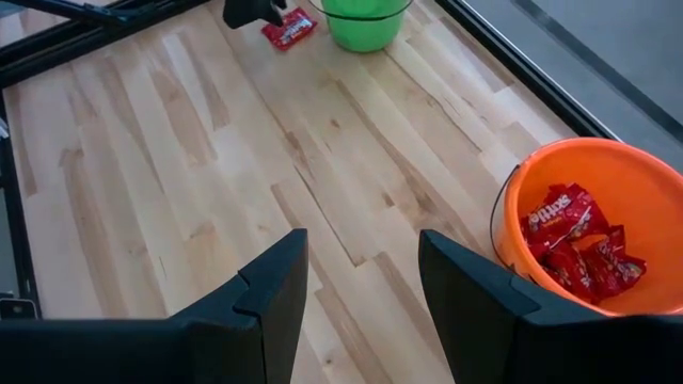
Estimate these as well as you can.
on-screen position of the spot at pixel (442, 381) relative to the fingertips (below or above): Below.
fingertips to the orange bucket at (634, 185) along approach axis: 217 millimetres.
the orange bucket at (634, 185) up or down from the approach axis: Down.
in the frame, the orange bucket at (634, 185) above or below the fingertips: Above.
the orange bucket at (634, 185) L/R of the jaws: Right.
